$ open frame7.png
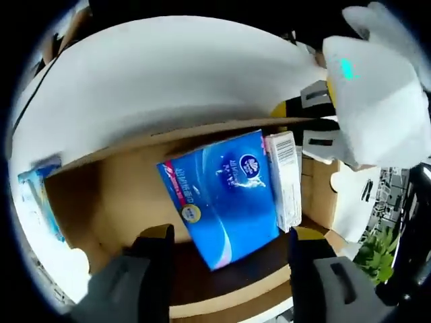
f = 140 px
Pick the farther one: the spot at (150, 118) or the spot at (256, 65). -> the spot at (256, 65)
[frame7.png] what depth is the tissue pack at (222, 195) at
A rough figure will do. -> 115 mm
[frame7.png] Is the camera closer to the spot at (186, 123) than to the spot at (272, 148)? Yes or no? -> no
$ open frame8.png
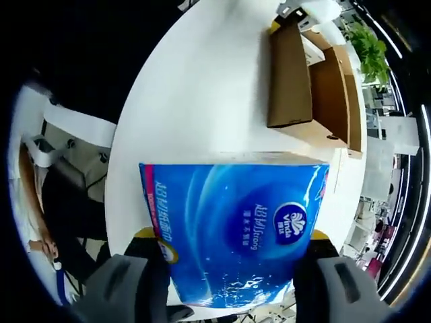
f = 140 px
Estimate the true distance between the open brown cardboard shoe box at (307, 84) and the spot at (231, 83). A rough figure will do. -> 113 mm
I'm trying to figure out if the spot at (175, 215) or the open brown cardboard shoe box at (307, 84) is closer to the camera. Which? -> the spot at (175, 215)
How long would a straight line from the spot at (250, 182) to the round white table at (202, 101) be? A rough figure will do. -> 163 mm
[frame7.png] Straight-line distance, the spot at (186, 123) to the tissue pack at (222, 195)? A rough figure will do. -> 94 mm
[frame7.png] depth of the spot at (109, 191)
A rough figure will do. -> 132 mm
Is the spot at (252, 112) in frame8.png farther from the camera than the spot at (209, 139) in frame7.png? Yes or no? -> yes
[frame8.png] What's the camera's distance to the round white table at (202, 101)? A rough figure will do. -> 181 mm
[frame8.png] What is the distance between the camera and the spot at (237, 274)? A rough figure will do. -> 61 mm
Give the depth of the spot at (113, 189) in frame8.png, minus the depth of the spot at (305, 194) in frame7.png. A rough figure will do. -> -42 mm
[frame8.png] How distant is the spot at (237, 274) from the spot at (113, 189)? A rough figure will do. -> 177 mm
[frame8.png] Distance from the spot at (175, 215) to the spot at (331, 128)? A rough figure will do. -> 335 mm
